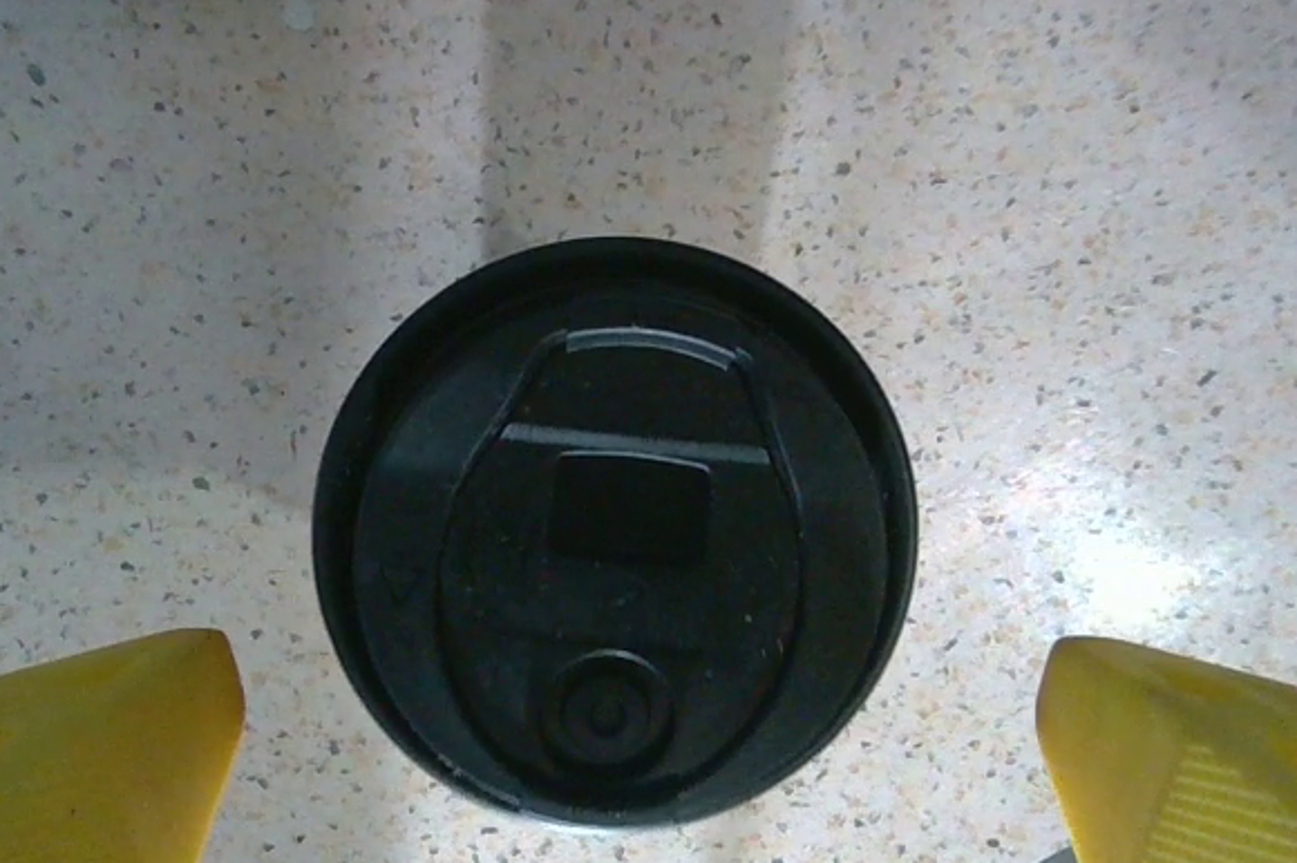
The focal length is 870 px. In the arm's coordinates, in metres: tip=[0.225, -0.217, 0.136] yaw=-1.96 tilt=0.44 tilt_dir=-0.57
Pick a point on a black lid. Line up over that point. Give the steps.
Black lid: at (616, 506)
Going straight down, the gripper lands at: (624, 625)
Offset right in the image ≈ -0.001 m
Offset up in the image ≈ 0.016 m
Image right, in the arm's axes = (cos(yaw), sin(yaw)) = (cos(-1.96), sin(-1.96)) = (-0.379, -0.925)
Image up, in the arm's axes = (-sin(yaw), cos(yaw)) = (0.925, -0.379)
Move = offset right * image right + offset up * image up = -0.001 * (-0.379, -0.925) + 0.016 * (0.925, -0.379) = (0.015, -0.005) m
New position = tip + move = (0.225, -0.217) + (0.015, -0.005) = (0.240, -0.222) m
Length of the move = sqrt(0.015^2 + (-0.005)^2) = 0.016 m
Lined up before the move (within 0.02 m)? 0.016 < 0.02, so yes
